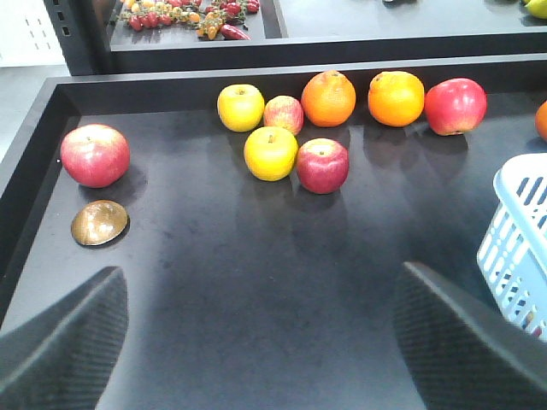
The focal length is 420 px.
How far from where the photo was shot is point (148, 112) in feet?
2.54

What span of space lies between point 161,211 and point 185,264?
0.10 m

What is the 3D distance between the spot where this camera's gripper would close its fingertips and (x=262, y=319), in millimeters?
385

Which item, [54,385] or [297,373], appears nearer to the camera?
[54,385]

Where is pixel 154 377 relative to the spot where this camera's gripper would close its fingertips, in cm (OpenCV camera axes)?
(-11.2, 16.8, 32.0)

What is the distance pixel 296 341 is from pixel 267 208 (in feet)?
0.65

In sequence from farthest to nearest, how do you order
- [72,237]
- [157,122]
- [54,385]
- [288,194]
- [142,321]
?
[157,122] > [288,194] > [72,237] > [142,321] > [54,385]

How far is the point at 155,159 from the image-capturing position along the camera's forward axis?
0.69 metres

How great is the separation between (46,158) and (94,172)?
124 mm

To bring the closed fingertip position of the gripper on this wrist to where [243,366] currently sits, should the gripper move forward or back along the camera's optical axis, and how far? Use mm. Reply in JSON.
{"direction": "forward", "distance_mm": 327}

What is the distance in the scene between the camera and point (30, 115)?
0.65 m

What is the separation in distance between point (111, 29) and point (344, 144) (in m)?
0.64

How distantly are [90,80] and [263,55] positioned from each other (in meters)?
0.32

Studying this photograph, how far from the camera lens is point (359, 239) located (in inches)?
22.40

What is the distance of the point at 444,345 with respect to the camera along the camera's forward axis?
0.307ft

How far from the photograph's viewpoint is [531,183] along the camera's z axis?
476mm

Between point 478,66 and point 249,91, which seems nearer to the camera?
point 249,91

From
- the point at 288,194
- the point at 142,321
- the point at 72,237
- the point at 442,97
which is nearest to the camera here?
the point at 142,321

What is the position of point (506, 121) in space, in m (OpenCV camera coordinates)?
(0.429, -0.113, 0.755)

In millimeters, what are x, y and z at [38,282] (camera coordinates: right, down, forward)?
(-273, 118, 521)

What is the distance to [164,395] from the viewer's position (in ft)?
1.40

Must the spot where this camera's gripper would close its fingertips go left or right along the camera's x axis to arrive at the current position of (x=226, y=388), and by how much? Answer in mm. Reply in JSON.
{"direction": "left", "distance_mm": 37}

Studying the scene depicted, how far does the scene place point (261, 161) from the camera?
0.61m

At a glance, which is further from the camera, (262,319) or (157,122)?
(157,122)

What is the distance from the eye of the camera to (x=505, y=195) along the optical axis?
1.420 feet

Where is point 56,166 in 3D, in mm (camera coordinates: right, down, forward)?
(-322, -29, 670)

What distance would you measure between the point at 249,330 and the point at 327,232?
0.17 m
